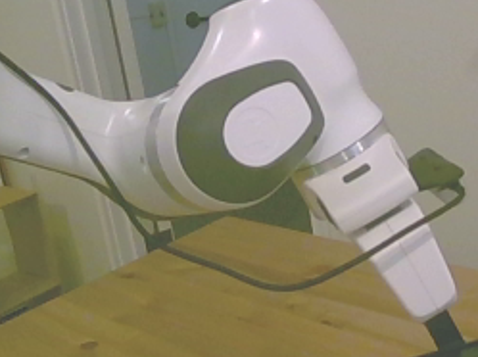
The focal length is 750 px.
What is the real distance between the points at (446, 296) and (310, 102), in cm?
16.4
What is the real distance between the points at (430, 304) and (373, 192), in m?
0.086
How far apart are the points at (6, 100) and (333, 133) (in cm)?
22.5
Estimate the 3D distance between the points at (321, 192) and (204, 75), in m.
0.122
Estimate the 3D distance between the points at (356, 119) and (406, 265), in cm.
11.4
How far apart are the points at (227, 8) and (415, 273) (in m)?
0.230
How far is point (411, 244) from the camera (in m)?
0.516
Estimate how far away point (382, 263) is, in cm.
51.4
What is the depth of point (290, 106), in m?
0.506
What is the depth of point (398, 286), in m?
0.515
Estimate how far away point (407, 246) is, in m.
0.515
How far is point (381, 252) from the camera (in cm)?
51.5
